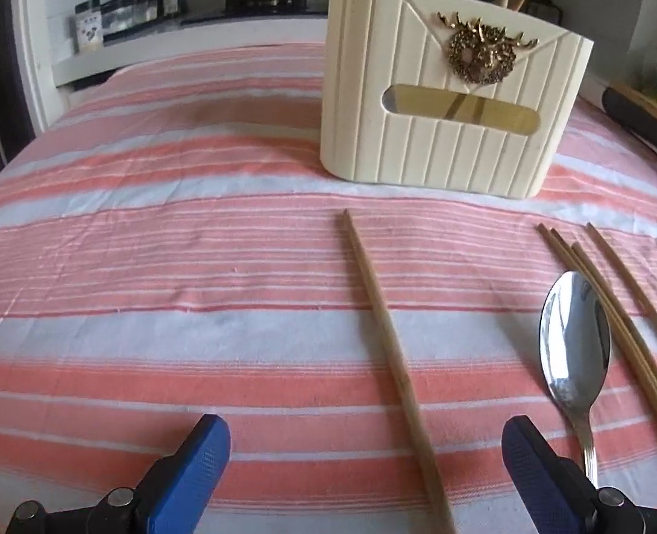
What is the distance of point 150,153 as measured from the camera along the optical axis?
25.0 centimetres

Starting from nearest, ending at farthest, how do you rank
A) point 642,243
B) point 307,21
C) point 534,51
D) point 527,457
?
point 527,457
point 534,51
point 642,243
point 307,21

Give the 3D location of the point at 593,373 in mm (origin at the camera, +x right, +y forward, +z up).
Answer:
(108, 119, -41)

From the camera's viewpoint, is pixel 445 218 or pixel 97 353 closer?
pixel 97 353

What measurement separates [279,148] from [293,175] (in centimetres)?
4.0

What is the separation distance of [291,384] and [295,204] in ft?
0.352

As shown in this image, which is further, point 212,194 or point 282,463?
point 212,194

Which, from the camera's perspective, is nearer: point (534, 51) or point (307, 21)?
point (534, 51)

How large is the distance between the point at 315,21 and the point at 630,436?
653mm

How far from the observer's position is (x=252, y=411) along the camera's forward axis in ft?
0.385

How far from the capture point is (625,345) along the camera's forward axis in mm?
137

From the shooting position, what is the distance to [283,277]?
0.535ft

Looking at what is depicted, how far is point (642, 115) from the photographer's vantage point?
1.312ft

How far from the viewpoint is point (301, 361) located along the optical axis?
133 mm

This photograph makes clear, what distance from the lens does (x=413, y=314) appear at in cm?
15.0

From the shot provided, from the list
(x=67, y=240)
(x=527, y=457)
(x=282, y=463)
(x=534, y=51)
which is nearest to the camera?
(x=527, y=457)

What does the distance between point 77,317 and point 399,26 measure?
20.6cm

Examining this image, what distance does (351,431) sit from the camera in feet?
0.371

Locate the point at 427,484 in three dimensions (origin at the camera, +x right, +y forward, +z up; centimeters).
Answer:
(3.0, 9.9, -6.8)

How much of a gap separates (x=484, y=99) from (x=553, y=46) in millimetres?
55

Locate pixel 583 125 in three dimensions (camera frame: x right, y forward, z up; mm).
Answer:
(336, 395, 209)

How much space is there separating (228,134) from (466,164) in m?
0.174

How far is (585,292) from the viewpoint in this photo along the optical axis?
5.28 inches
